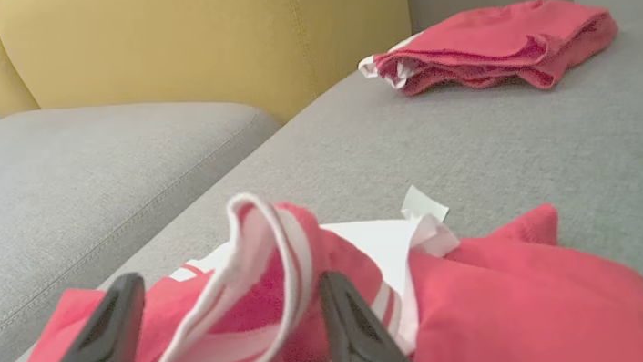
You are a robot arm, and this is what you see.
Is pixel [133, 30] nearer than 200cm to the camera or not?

Yes

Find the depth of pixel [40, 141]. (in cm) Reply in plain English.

Estimated at 76.5cm.

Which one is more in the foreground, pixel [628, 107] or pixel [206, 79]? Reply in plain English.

pixel [628, 107]

